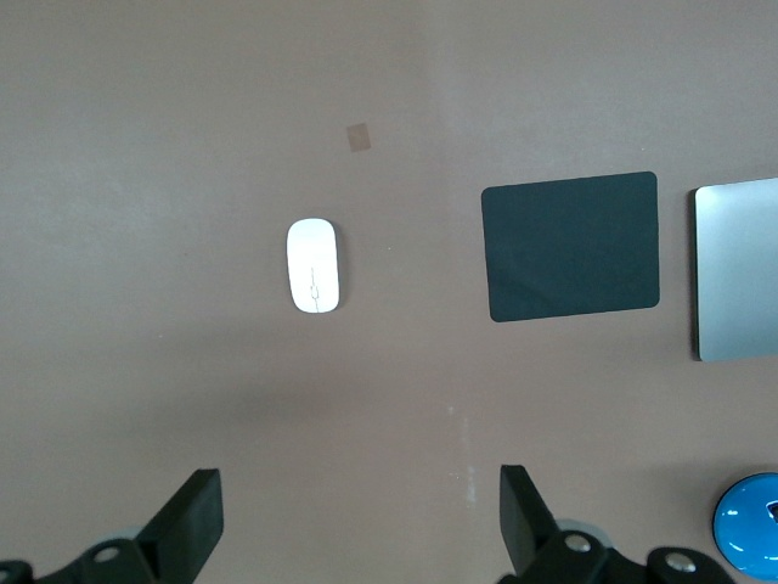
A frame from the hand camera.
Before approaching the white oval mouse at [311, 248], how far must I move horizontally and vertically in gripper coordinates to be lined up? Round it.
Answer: It's 9 cm left and 8 cm up.
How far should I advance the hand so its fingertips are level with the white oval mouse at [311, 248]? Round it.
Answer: About 40 cm, forward only.
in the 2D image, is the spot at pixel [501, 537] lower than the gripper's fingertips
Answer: Yes.
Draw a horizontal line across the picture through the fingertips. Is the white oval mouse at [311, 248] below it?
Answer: No.
